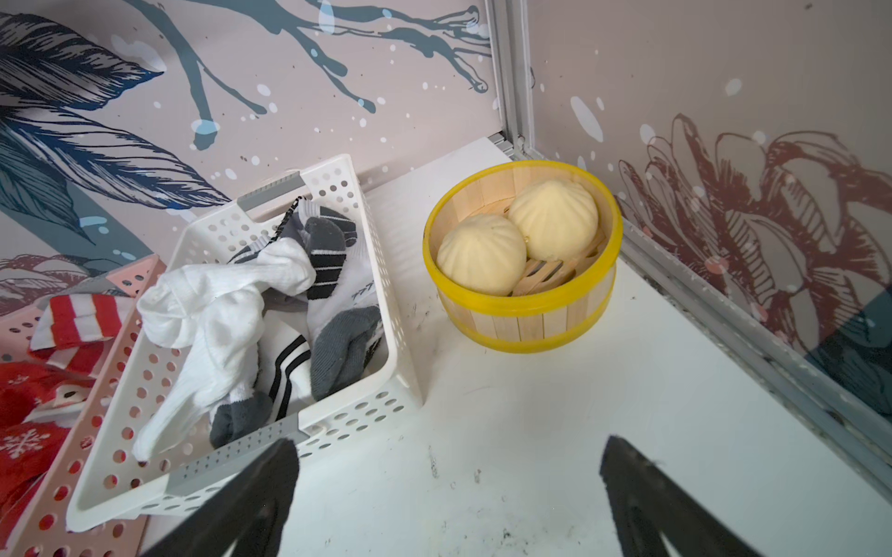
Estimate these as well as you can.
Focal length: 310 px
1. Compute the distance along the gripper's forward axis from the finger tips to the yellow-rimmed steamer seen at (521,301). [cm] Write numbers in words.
twelve centimetres
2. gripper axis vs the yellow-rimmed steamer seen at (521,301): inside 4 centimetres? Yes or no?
no
